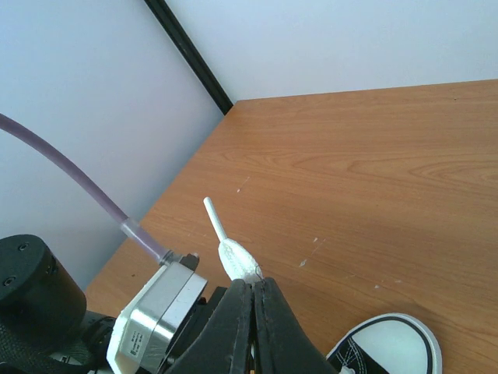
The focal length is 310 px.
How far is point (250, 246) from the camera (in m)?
0.49
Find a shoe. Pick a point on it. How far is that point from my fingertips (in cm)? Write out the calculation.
Where the fingertips would meet: pixel (252, 294), depth ≈ 9.5 cm
Shoe: pixel (393, 343), depth ≈ 27.5 cm
Forward = object depth - fingertip depth = 27.5 - 9.5 = 18.0 cm
Right of the fingertips ≈ 13.0 cm
Down from the fingertips ≈ 10.9 cm
Total distance = √(forward² + right² + down²) = √(18.0² + 13.0² + 10.9²) = 24.7 cm
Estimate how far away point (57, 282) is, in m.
0.19
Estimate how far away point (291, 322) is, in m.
0.07
